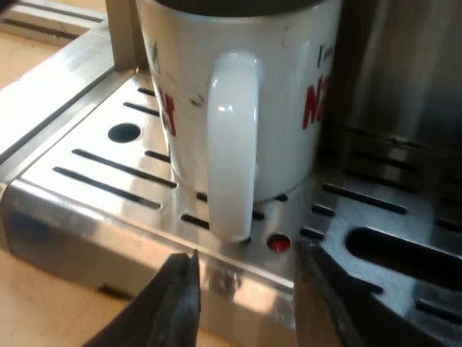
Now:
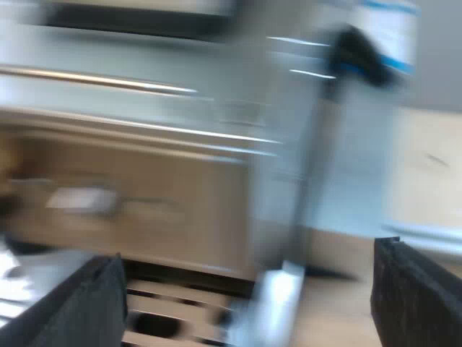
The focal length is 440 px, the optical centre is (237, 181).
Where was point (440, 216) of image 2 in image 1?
out of view
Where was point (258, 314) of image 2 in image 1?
out of view
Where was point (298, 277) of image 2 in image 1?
out of view
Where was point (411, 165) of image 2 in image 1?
out of view
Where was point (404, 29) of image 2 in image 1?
out of view
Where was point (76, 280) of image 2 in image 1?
on the gripper
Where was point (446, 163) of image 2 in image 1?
out of view
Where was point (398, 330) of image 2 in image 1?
on the gripper
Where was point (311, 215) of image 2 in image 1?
out of view
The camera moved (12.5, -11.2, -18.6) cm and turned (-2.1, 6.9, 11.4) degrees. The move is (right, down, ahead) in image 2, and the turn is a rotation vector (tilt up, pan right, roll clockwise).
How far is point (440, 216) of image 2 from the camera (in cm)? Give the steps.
Match in image 1: out of view, so can't triangulate
Depth by eye ≈ 52.6 cm
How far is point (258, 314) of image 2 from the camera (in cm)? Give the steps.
Match in image 1: out of view, so can't triangulate
Depth by eye ≈ 40.1 cm
